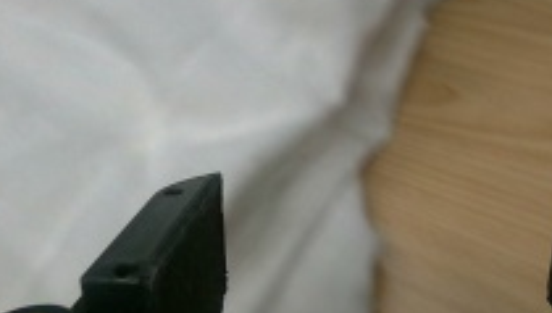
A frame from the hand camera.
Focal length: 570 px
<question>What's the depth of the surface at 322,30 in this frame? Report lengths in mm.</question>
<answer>Estimated at 195 mm.</answer>
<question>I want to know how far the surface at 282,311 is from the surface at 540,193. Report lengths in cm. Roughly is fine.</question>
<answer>Close to 9 cm.</answer>
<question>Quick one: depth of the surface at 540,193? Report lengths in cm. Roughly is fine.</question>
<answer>Roughly 18 cm from the viewpoint.</answer>
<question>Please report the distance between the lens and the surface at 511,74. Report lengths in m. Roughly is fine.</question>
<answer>The depth is 0.22 m.</answer>
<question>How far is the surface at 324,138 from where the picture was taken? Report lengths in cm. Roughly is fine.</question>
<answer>It's about 20 cm away.</answer>
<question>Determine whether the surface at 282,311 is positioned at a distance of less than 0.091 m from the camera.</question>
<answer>no</answer>
